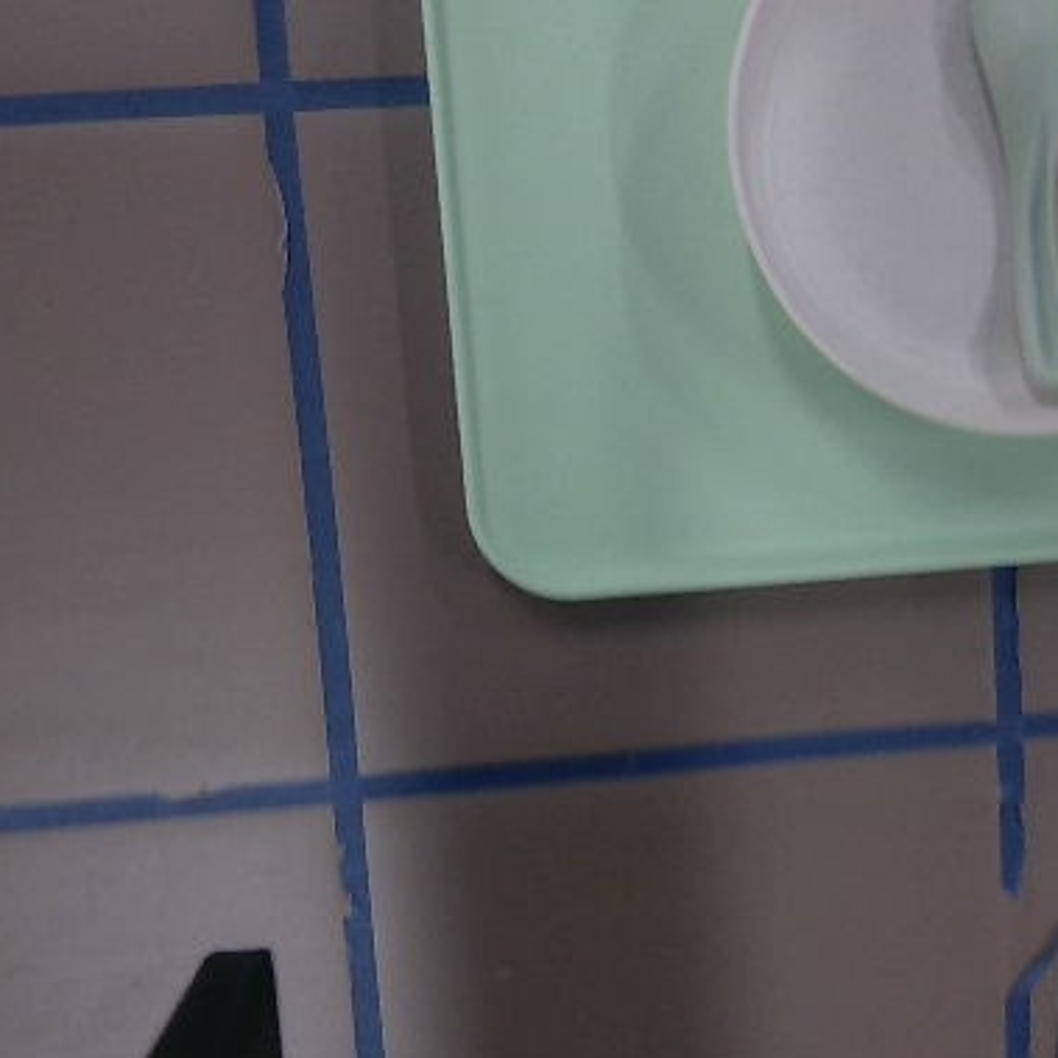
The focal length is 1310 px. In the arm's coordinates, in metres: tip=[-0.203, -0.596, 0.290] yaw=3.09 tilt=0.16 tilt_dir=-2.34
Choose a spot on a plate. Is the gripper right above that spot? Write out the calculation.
Plate: pixel (863, 138)
Spot straight below the gripper: (534, 707)
Error right in the picture ≈ 0.112 m
Error up in the picture ≈ 0.190 m
Picture right, in the arm's axes = (cos(yaw), sin(yaw)) = (cos(3.09), sin(3.09)) = (-0.999, 0.052)
Picture up, in the arm's axes = (-sin(yaw), cos(yaw)) = (-0.052, -0.999)
Move = error right * picture right + error up * picture up = 0.112 * (-0.999, 0.052) + 0.190 * (-0.052, -0.999) = (-0.122, -0.184) m
New position = tip + move = (-0.203, -0.596) + (-0.122, -0.184) = (-0.325, -0.780) m
Length of the move = sqrt((-0.122)^2 + (-0.184)^2) = 0.221 m
Lined up (within 0.02 m)? 0.221 >= 0.02, so no
